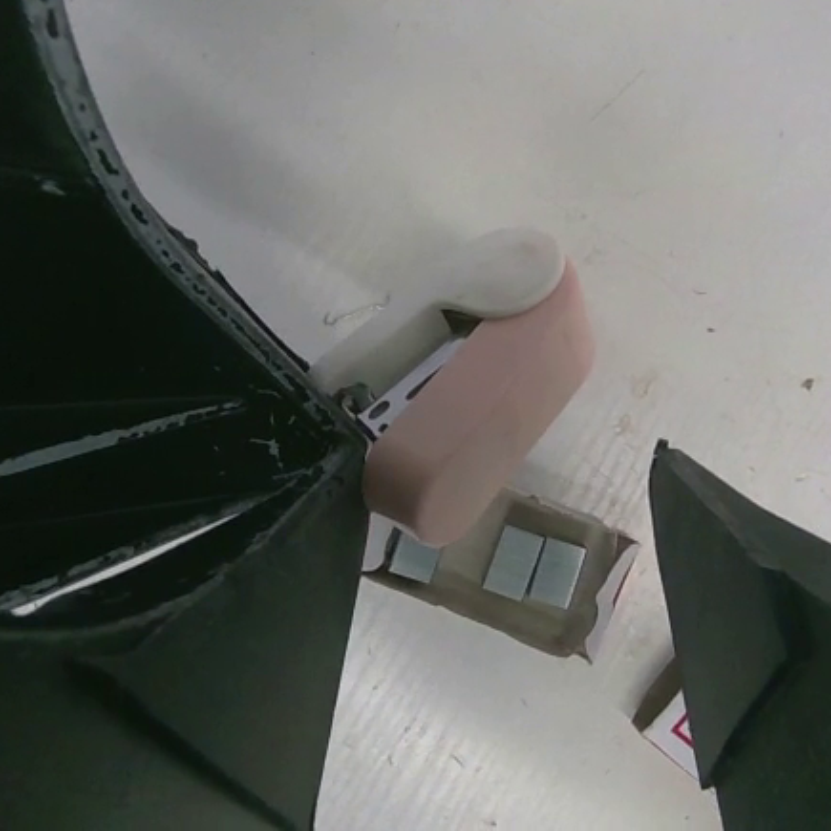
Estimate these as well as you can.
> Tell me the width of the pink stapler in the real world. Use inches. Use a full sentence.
The breadth of the pink stapler is about 2.3 in.
